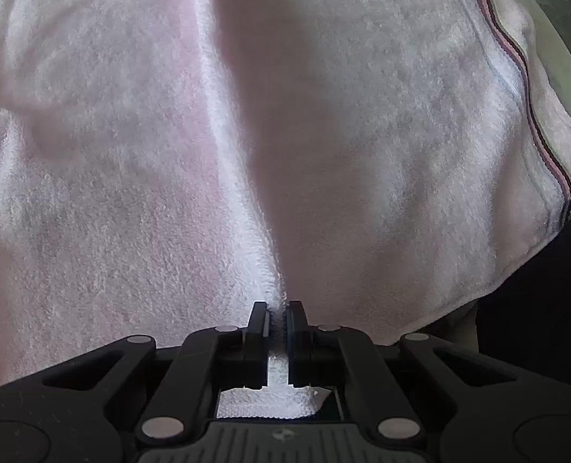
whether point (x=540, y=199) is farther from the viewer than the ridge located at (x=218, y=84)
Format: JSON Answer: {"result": true}
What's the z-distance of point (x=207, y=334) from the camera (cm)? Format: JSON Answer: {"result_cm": 10.1}
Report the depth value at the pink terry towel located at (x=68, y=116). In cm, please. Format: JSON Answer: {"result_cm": 17.8}
